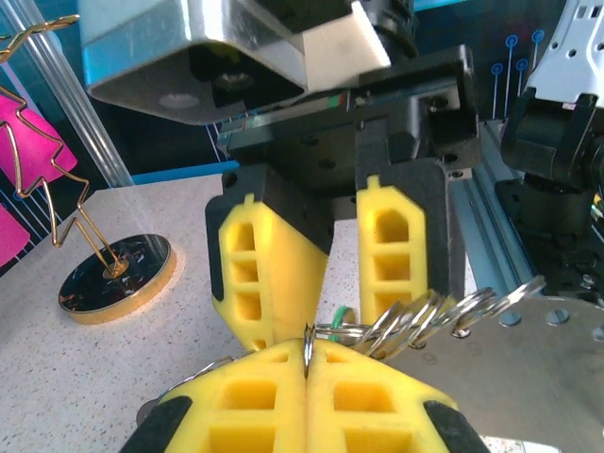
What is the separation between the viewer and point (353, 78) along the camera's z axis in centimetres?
11.9

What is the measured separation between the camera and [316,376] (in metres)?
0.071

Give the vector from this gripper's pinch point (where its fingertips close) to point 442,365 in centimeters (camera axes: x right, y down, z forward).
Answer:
(3.8, 0.5, 1.0)

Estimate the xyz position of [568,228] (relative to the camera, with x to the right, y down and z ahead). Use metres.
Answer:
(0.270, 0.003, 0.368)

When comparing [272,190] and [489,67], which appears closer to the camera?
[272,190]

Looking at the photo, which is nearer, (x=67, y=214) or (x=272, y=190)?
(x=272, y=190)

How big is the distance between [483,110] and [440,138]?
1.984ft

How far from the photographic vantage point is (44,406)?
0.366 m

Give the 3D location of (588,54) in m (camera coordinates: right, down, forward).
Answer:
(0.225, -0.135, 0.286)

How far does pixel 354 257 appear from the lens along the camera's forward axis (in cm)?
44.1

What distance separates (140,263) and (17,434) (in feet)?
0.711

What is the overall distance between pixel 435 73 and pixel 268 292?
85 millimetres

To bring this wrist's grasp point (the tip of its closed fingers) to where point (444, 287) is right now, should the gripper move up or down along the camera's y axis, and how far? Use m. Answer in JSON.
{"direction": "up", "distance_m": 0.018}

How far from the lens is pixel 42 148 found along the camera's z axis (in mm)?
450

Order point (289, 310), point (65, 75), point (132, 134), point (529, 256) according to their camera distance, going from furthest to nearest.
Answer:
point (132, 134) → point (65, 75) → point (529, 256) → point (289, 310)

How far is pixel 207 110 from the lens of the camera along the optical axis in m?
0.101

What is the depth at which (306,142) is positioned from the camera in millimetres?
124

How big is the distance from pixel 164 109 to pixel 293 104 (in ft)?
0.166

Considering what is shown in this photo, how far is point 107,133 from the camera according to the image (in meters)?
0.788

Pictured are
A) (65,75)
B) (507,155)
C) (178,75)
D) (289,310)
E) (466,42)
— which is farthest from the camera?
(65,75)

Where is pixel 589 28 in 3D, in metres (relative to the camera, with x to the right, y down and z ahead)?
(0.224, -0.154, 0.284)

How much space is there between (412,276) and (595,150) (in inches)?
11.78

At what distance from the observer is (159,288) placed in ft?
1.549

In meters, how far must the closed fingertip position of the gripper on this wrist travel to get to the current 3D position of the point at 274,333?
0.029

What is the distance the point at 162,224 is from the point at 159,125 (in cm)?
26.5

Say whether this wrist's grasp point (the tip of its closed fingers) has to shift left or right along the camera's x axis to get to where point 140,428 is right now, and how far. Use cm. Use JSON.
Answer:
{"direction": "left", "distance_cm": 2.6}
